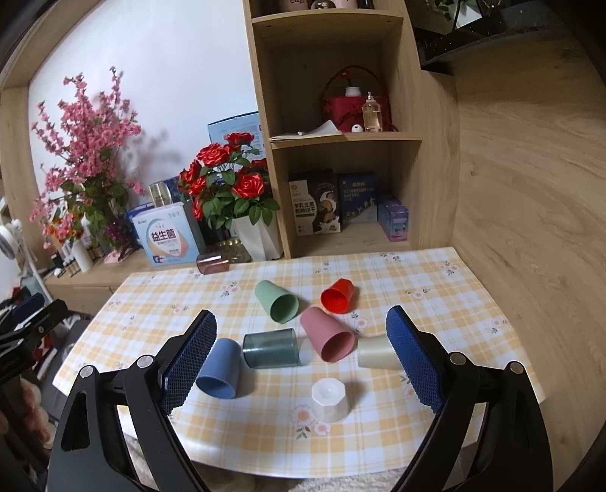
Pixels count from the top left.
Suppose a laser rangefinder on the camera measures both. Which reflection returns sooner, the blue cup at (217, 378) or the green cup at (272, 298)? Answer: The blue cup
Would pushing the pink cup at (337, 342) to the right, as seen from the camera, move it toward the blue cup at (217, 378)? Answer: No
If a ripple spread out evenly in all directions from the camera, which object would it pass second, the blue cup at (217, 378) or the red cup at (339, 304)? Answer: The red cup
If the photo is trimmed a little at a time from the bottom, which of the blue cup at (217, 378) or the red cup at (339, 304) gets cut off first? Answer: The blue cup
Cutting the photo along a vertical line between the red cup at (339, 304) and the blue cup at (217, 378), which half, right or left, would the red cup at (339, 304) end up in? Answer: Right
